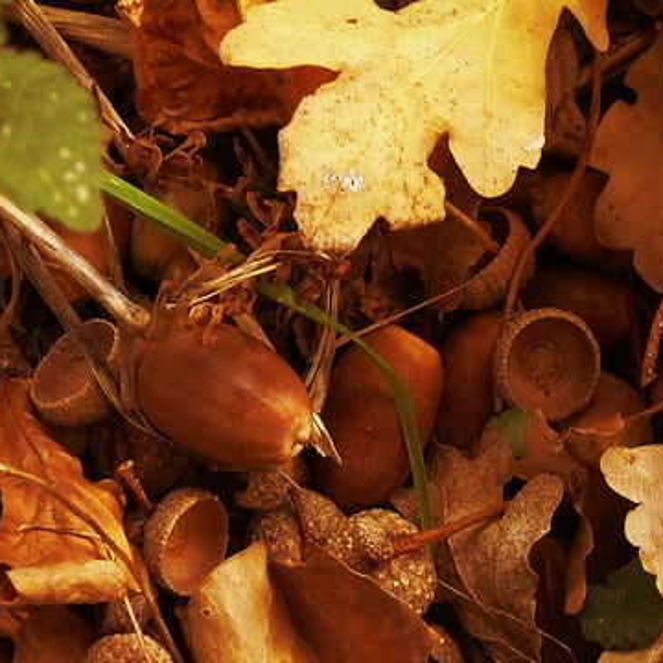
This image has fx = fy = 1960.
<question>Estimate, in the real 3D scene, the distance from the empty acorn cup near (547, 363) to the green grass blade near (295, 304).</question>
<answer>~4 cm</answer>
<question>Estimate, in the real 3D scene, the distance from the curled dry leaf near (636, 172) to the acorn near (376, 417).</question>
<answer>~5 cm</answer>
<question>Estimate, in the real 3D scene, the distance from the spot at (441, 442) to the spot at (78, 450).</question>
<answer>~5 cm</answer>
